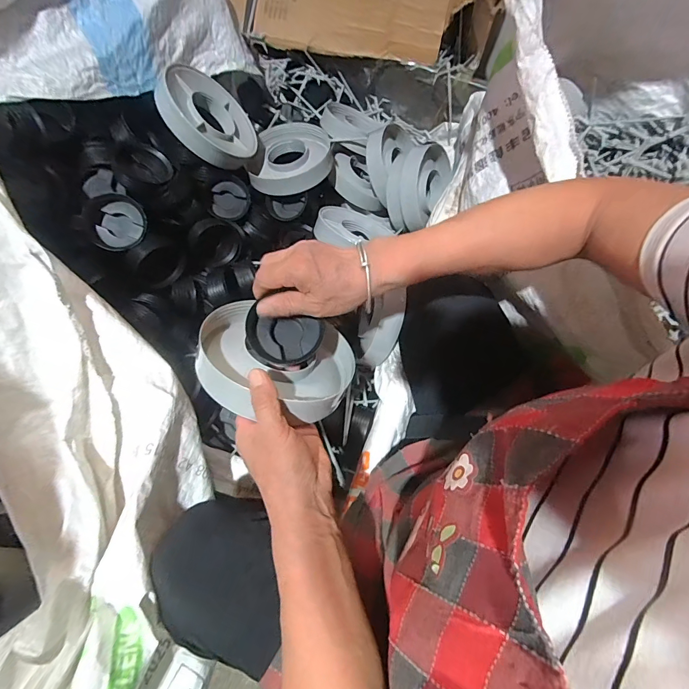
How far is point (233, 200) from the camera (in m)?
0.617
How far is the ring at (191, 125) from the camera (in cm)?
58.6
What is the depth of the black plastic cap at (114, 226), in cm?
50.3
